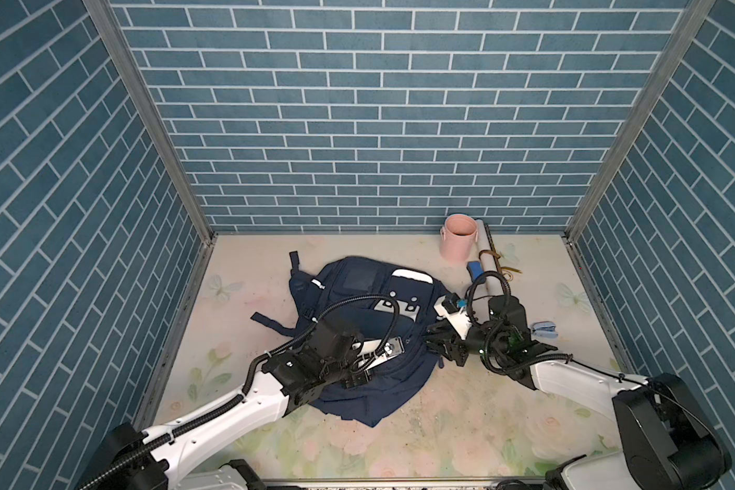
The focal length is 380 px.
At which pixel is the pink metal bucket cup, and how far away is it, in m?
(459, 234), 1.096 m
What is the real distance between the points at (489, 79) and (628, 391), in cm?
72.6
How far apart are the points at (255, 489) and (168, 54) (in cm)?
89.9
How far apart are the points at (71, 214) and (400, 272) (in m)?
0.740
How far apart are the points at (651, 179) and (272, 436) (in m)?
1.071
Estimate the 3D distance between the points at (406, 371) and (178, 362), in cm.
56.9
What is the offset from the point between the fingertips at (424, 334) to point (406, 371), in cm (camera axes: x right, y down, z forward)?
-4.4, 7.5, -3.3
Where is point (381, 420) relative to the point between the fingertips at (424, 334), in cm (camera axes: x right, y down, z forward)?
-9.6, 19.2, -0.6
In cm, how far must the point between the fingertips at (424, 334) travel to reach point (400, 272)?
25.9
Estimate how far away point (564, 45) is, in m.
0.845
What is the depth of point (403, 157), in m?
1.054
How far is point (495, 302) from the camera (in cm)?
73.2
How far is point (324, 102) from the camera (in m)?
0.933
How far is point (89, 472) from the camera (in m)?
0.427
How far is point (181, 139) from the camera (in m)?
1.005
